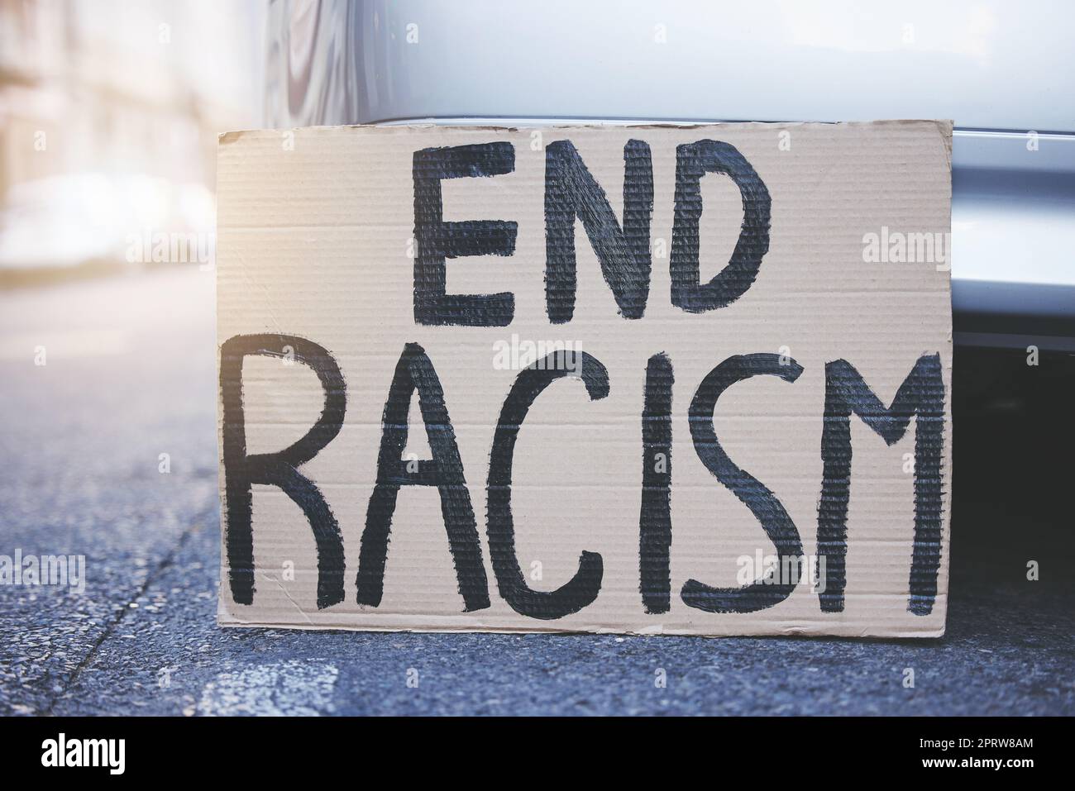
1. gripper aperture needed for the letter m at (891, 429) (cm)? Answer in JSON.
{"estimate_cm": 9.2}
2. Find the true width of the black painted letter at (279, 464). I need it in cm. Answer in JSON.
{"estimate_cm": 9.9}
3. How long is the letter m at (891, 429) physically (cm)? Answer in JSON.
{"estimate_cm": 20.2}
